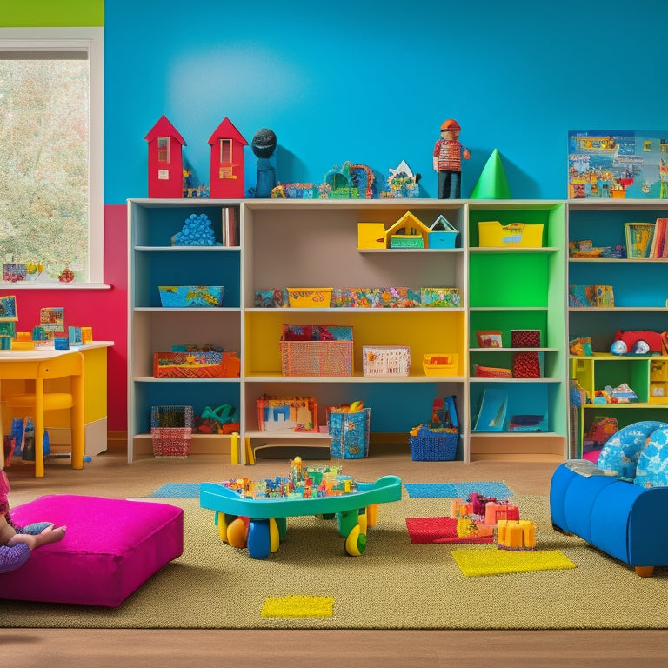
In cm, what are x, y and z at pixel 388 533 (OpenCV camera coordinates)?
(24, 89, 368)

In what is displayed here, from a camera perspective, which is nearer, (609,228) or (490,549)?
(490,549)

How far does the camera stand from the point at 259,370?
6016mm

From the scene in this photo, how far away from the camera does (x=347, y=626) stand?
2553 millimetres

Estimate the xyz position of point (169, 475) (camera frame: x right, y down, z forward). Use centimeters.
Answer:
(-102, 87, 509)

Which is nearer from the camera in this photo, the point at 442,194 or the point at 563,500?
the point at 563,500

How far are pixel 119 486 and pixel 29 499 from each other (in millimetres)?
562

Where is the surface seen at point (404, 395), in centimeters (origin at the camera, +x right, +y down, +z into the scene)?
(52, 45, 602)

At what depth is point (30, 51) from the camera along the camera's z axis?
6.02 metres

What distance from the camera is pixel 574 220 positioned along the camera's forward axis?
5926mm

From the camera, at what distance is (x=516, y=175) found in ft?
19.4

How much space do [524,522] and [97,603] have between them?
1.75 metres

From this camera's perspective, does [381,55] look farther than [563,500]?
Yes

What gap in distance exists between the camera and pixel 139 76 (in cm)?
594

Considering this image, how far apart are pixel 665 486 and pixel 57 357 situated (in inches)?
138

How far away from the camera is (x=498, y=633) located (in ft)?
8.23

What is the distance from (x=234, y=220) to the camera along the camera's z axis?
5602mm

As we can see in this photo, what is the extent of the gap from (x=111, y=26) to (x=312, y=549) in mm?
4266

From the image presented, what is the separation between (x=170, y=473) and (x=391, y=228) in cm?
217

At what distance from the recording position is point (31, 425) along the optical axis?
5.45 m

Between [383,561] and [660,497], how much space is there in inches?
42.1
